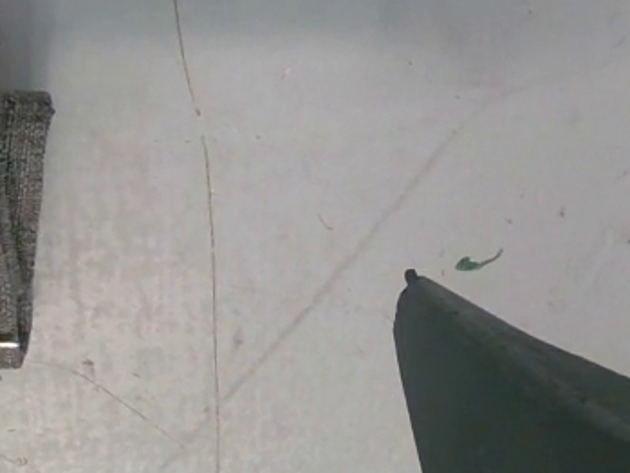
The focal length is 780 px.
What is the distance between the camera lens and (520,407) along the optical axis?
10.1 centimetres

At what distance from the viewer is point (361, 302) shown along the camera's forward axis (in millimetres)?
209

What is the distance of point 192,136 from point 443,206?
0.066 m

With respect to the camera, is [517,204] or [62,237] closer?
[62,237]

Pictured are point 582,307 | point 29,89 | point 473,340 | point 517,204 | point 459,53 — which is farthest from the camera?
point 582,307

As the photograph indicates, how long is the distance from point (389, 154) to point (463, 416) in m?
0.084

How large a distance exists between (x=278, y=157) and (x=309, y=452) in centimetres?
9.3

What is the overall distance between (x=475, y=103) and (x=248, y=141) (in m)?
0.054

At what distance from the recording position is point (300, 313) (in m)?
0.205

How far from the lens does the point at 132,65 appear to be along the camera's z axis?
0.164m

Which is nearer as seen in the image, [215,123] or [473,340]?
[473,340]

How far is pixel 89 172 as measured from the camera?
0.565 ft

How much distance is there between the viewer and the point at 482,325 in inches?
4.79

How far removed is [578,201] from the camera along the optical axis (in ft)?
0.693

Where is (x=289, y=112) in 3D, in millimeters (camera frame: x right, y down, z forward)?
(-6, -28, 179)

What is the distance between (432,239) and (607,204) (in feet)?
0.153

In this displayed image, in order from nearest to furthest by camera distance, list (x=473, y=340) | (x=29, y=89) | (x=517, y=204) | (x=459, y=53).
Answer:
(x=473, y=340) → (x=29, y=89) → (x=459, y=53) → (x=517, y=204)

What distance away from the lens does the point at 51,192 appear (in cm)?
17.2

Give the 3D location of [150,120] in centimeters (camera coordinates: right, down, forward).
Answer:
(-3.7, -2.6, 17.0)

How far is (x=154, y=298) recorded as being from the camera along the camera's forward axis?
0.630 feet

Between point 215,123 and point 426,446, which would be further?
point 215,123

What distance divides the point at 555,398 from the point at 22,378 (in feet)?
0.467

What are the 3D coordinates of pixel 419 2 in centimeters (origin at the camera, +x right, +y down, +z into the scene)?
(2.2, -5.1, 17.5)
